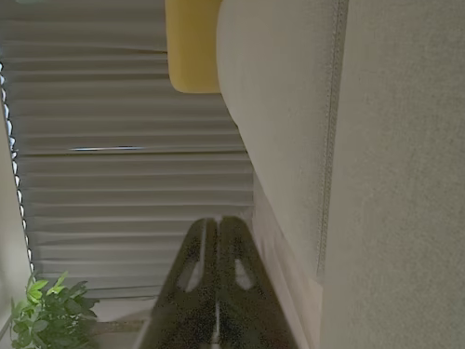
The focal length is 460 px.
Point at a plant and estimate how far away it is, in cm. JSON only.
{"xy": [53, 317], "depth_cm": 331.8}
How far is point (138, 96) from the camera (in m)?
3.67
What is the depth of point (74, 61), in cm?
350.6
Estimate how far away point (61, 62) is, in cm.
349.5
